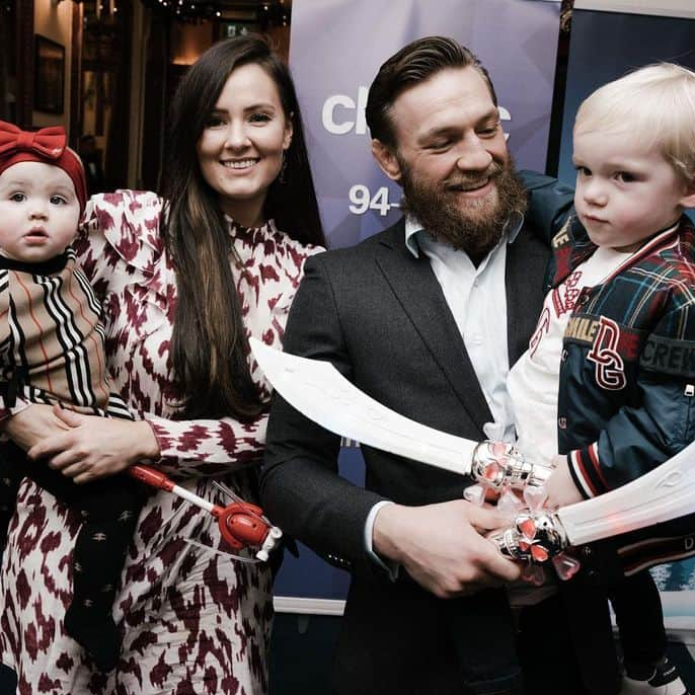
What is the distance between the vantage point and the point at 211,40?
40.9 feet

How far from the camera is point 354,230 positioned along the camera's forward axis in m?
3.05

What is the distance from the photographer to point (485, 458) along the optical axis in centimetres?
124

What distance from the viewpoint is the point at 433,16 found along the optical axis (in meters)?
2.94

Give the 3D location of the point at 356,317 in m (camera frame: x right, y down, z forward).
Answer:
(0.01, -0.04, 1.40)

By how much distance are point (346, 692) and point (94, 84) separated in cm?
786

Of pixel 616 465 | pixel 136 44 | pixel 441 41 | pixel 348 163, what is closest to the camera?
pixel 616 465

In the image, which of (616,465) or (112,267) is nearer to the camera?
(616,465)

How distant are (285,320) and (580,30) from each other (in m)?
1.82

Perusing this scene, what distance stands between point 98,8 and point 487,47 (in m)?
6.00

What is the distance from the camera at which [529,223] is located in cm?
155

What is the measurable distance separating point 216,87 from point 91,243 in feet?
1.06

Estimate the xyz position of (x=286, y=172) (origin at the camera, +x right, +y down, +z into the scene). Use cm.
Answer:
(-10, -29, 170)

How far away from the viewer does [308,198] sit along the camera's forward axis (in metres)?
1.74

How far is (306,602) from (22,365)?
2.07 metres

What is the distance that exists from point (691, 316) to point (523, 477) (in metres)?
0.27

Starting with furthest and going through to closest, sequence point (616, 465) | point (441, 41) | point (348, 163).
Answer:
point (348, 163) > point (441, 41) > point (616, 465)

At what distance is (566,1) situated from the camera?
333cm

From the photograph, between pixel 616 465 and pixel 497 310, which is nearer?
pixel 616 465

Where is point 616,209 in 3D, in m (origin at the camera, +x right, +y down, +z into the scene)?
(0.33, -0.17, 1.27)

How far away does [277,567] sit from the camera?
1.68 meters

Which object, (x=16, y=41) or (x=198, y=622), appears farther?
(x=16, y=41)

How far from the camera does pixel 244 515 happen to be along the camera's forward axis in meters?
1.50
